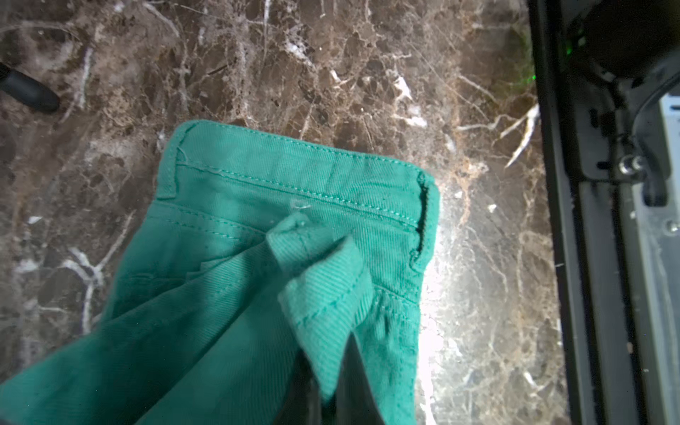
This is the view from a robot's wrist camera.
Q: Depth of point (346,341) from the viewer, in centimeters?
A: Point (346,341) sits about 7.5 cm away.
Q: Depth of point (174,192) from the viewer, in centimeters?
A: Point (174,192) sits about 15.0 cm away.
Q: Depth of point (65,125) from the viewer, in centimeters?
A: Point (65,125) sits about 18.0 cm away.
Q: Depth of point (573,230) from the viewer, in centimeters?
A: Point (573,230) sits about 17.9 cm away.
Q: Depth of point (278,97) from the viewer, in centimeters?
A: Point (278,97) sits about 18.9 cm away.
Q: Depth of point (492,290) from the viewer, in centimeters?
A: Point (492,290) sits about 17.2 cm away.
